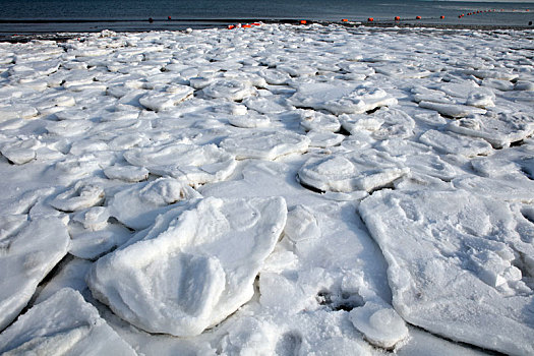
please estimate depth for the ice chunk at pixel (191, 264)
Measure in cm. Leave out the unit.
197
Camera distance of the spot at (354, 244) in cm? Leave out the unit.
229
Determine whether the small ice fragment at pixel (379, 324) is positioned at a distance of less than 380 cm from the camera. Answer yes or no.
Yes
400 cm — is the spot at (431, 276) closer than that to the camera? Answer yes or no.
Yes
